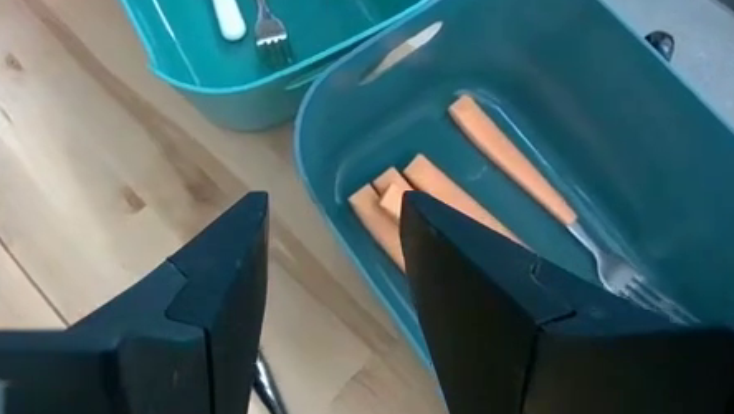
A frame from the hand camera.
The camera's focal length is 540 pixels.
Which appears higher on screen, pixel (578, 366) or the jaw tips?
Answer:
the jaw tips
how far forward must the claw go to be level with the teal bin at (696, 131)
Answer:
156mm
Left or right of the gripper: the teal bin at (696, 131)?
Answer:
right
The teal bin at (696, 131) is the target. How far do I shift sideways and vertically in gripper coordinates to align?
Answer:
right 190mm, down 40mm
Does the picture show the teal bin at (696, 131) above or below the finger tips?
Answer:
above
